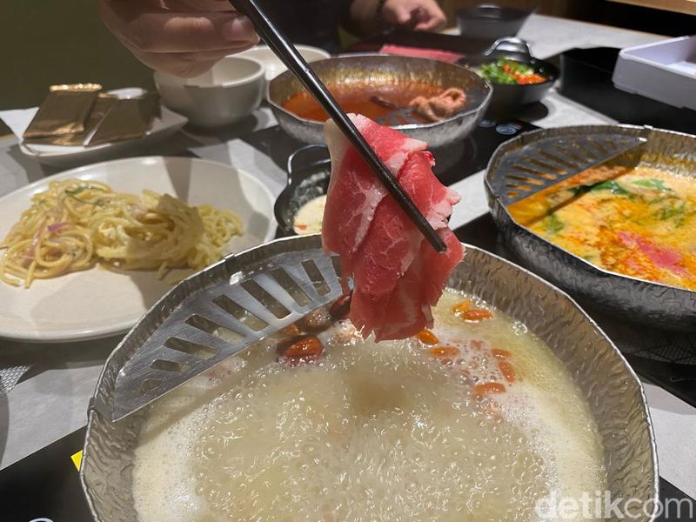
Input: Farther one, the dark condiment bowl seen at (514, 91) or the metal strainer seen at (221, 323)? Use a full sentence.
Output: Of the dark condiment bowl seen at (514, 91) and the metal strainer seen at (221, 323), the one farther from the camera is the dark condiment bowl.
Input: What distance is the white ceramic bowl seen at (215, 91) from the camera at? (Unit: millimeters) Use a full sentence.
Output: The camera is separated from the white ceramic bowl seen at (215, 91) by 597 mm.
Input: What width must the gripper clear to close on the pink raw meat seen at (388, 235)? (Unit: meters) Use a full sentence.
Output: The estimated width of the pink raw meat seen at (388, 235) is 0.063 m.
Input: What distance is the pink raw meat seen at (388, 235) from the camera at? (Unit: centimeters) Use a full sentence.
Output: In camera coordinates, the pink raw meat seen at (388, 235) has a depth of 33.1 cm.
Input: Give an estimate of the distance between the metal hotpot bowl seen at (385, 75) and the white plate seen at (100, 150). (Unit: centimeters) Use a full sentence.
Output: As the crow flies, the metal hotpot bowl seen at (385, 75) to the white plate seen at (100, 150) is 29.5 cm.
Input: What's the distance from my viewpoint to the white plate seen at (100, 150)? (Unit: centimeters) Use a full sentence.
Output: The white plate seen at (100, 150) appears at a camera distance of 56.2 cm.
